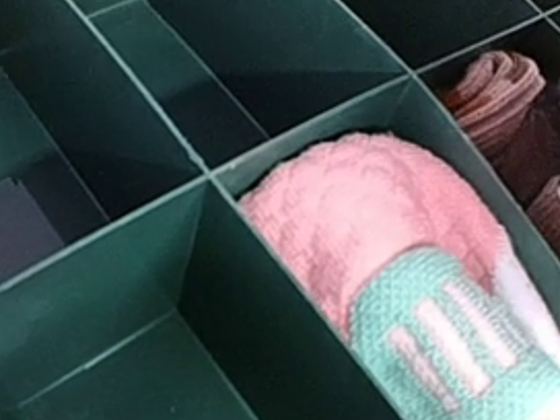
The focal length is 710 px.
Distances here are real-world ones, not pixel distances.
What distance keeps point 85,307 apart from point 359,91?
0.285 ft

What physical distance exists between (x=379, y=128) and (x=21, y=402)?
0.11 meters

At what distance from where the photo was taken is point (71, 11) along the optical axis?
15.5cm

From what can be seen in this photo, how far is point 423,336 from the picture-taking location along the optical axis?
13.6cm

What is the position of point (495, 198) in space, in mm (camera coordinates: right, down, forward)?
(49, -3, 158)

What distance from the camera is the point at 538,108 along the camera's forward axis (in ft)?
0.42

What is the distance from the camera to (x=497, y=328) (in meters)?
0.14

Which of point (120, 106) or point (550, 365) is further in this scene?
point (120, 106)

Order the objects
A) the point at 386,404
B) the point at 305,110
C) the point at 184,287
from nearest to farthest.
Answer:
the point at 386,404, the point at 184,287, the point at 305,110

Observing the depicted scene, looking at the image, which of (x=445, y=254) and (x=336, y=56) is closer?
(x=445, y=254)

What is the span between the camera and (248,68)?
0.718ft

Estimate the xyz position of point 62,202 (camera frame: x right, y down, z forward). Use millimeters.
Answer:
(-64, -3, 202)

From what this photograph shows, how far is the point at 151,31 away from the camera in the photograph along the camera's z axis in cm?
24.2

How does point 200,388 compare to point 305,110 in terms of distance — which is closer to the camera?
point 200,388

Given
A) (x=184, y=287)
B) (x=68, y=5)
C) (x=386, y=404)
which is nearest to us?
(x=386, y=404)

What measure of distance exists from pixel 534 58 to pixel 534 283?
74 mm

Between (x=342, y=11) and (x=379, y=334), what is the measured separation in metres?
0.08

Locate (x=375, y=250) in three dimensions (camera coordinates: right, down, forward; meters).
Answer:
(0.019, 0.008, 0.142)

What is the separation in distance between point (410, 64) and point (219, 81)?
67 millimetres

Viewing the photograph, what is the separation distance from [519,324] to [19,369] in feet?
0.36

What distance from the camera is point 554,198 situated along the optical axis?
15.7 centimetres

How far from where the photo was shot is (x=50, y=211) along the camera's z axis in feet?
0.66

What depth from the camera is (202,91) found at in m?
0.23
